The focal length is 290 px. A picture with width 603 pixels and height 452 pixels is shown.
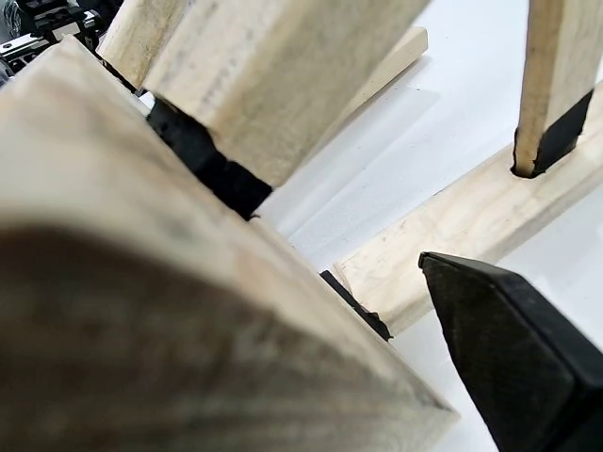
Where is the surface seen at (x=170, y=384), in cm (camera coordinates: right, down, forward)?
(-1.9, 2.1, 4.3)

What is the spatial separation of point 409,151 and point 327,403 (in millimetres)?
184

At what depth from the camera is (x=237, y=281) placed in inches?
1.99

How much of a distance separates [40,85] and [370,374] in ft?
0.33

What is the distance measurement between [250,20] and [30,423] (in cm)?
8.0

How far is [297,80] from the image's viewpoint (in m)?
0.07

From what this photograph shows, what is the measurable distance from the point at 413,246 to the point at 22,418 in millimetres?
107

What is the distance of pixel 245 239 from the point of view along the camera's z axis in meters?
0.06

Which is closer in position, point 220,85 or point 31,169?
point 31,169

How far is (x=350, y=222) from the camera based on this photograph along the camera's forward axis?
0.18 m

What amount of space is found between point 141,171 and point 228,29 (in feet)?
0.14

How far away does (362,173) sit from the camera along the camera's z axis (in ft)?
0.65

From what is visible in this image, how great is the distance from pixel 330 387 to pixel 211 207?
0.04 metres

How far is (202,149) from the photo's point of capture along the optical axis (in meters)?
0.07

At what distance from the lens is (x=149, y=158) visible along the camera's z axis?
68 mm

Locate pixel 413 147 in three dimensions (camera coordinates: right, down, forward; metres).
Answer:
(0.079, -0.067, 0.197)

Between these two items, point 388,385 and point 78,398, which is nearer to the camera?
point 78,398

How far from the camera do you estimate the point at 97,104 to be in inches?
2.99

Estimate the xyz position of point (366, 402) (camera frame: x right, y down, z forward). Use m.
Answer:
(0.016, 0.035, 0.064)

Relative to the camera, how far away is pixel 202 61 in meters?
0.08
